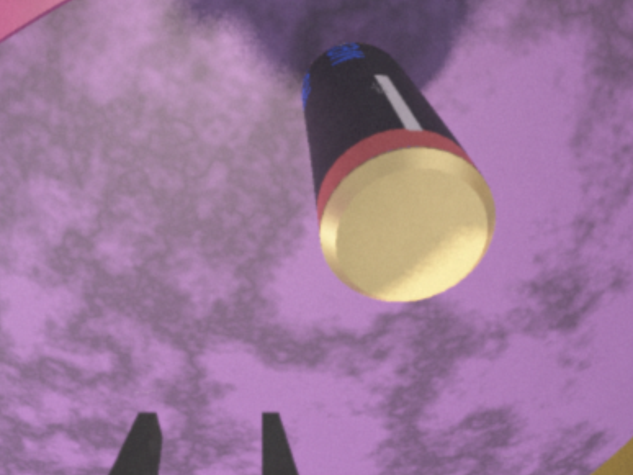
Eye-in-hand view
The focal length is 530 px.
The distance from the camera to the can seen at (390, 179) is 0.139 metres.
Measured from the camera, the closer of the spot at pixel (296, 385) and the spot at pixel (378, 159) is the spot at pixel (378, 159).
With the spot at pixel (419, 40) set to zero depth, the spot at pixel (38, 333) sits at 0.092 metres.
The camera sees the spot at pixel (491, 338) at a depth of 0.365 metres.
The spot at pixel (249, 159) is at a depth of 0.279 metres.
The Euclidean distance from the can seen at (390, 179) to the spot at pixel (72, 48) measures 0.188 metres.
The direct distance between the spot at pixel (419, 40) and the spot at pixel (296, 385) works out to 0.254 metres.
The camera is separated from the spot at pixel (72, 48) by 0.235 metres.
